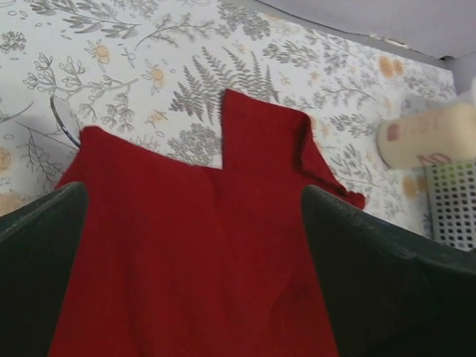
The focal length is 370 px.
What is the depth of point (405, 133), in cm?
51.3
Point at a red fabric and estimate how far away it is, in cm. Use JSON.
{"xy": [194, 276], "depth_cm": 32.9}
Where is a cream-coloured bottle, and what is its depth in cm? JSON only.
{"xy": [450, 133], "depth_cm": 46.6}
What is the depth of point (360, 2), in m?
0.525
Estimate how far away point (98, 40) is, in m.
0.339
